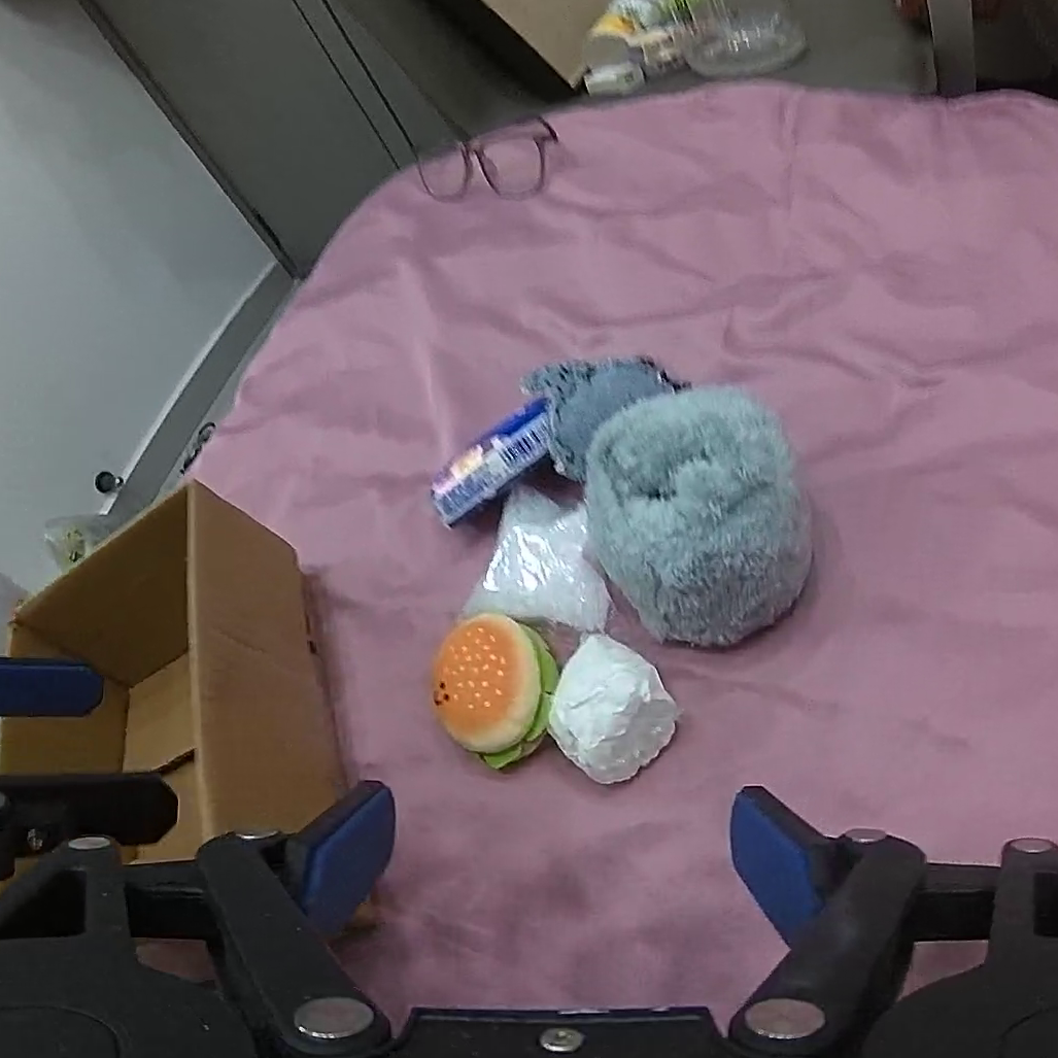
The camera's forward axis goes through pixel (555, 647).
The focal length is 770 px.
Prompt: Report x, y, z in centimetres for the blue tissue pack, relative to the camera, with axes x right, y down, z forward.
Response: [-2.0, -7.5, 33.7]

